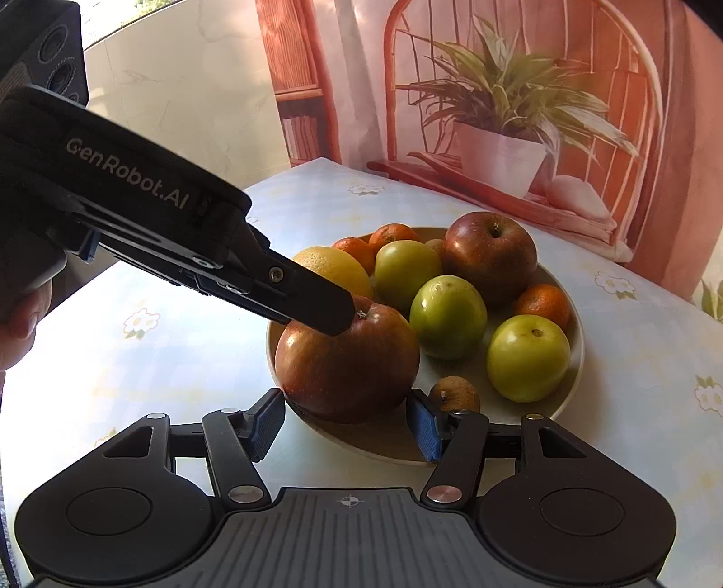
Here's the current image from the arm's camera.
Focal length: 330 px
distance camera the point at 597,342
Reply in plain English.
186 mm, roughly.
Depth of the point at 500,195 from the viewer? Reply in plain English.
The point at 500,195 sits about 411 mm away.
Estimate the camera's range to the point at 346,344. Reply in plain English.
Roughly 117 mm.
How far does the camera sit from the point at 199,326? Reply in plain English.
Roughly 253 mm.
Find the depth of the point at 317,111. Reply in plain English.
About 564 mm from the camera.
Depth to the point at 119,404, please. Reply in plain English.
Looks like 203 mm.
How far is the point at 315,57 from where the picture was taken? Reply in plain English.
Maybe 475 mm.
